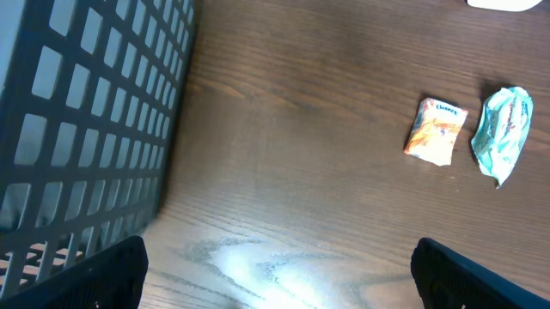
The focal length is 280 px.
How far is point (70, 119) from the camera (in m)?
0.165
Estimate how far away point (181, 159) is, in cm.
38.0
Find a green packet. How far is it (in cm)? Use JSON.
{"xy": [499, 138], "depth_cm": 32.9}
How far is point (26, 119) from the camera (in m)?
0.135
